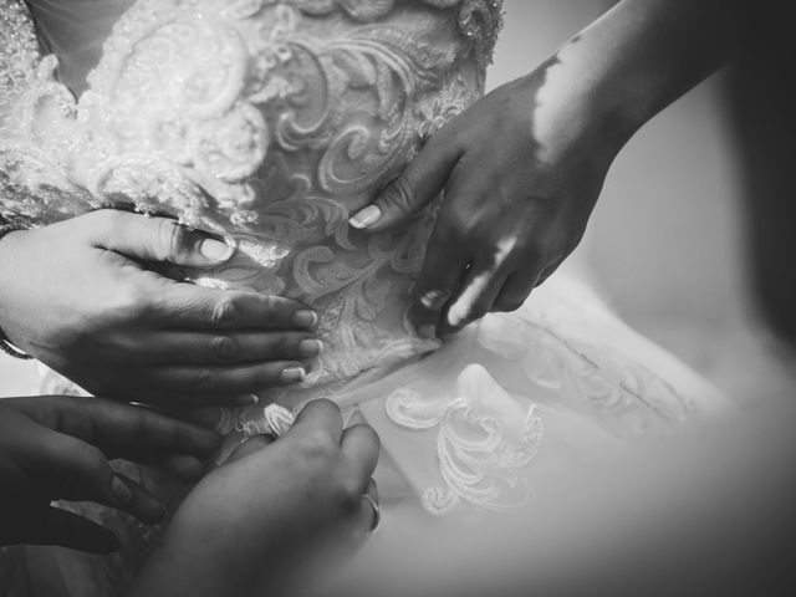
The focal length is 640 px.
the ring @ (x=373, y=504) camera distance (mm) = 214
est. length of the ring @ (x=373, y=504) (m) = 0.018
